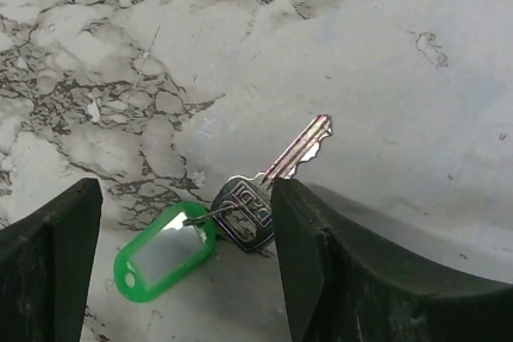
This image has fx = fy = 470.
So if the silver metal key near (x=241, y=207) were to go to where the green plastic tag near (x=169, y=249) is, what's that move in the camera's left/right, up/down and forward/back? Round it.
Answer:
left 1 in; down 1 in; forward 0 in
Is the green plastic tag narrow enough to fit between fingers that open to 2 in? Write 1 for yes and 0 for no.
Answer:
1
